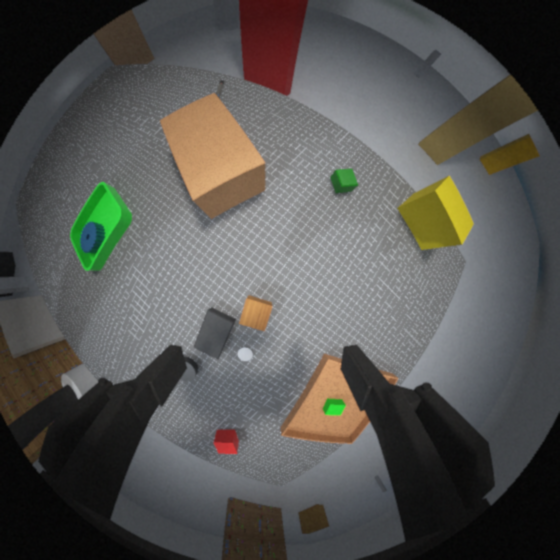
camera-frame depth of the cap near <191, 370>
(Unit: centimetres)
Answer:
20.5
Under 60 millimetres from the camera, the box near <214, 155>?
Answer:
No.
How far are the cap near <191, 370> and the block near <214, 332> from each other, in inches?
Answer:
2.6
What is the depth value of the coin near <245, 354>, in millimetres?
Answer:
221
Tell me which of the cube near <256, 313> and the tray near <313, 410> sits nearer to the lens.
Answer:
cube
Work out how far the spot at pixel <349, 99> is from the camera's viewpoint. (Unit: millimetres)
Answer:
872
